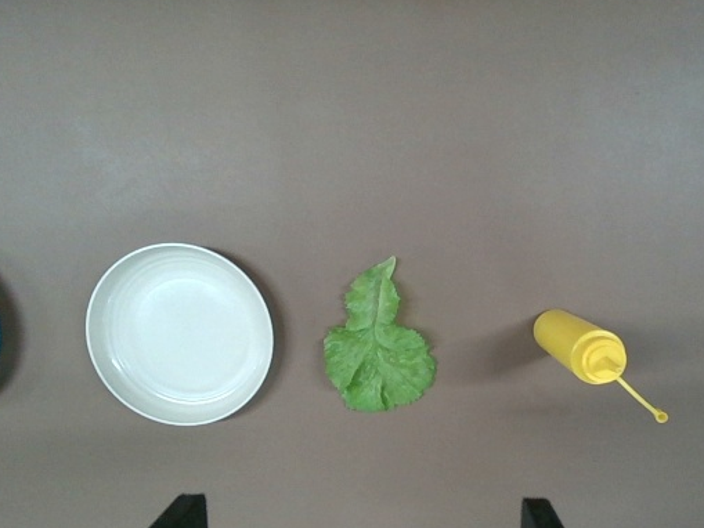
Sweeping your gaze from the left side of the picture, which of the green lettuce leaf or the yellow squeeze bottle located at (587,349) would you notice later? the yellow squeeze bottle
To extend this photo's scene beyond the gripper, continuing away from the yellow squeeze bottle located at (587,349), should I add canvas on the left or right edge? left
